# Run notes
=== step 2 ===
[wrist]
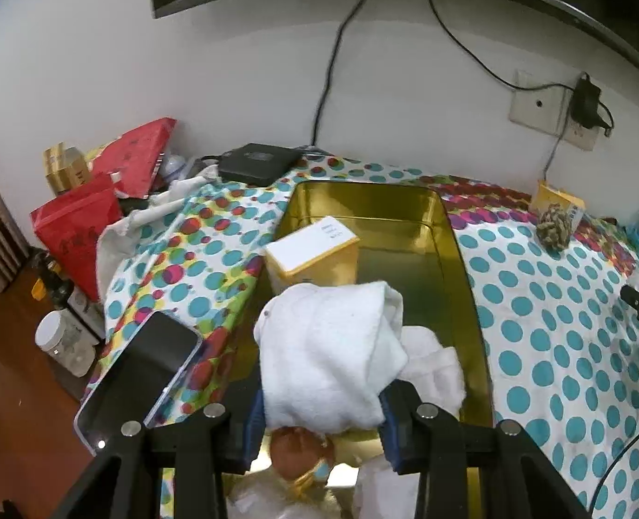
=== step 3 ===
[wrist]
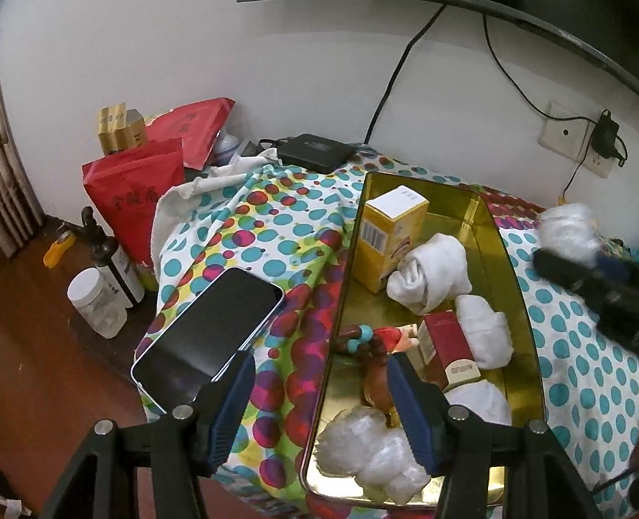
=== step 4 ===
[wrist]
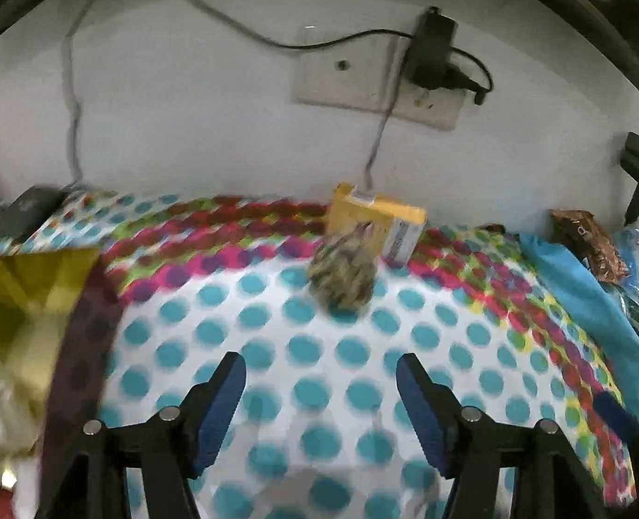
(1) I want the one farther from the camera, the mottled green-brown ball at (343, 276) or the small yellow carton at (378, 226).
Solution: small yellow carton
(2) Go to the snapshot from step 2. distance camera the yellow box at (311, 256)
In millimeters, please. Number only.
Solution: 165
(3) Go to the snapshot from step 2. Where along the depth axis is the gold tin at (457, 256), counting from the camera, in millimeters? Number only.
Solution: 217
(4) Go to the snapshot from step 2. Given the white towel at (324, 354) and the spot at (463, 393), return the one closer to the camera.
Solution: white towel at (324, 354)
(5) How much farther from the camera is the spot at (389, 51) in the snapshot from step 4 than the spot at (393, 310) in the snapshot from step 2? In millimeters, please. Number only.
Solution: 103
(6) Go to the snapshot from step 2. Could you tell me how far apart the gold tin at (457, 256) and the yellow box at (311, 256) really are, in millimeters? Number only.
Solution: 129
